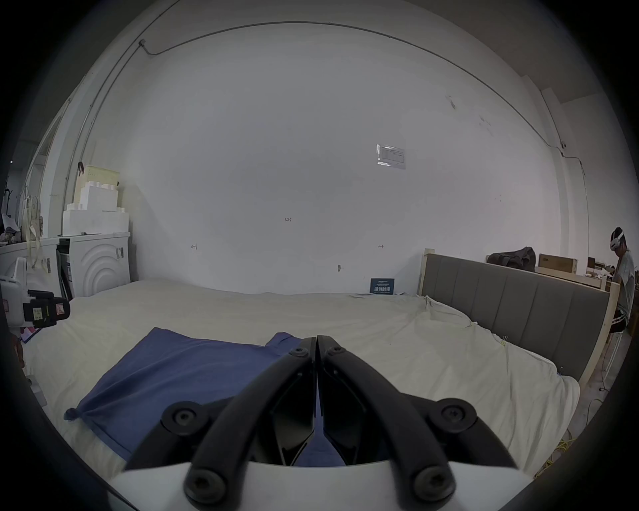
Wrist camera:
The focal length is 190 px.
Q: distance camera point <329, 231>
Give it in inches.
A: 46.0
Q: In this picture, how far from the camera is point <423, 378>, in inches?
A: 15.8
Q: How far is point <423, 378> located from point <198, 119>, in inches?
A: 74.8
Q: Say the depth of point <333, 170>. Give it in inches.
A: 44.4
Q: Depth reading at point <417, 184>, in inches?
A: 46.7
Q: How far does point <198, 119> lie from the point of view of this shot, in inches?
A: 38.4
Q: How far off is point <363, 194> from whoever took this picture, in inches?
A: 45.7
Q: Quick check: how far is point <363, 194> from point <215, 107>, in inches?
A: 50.6
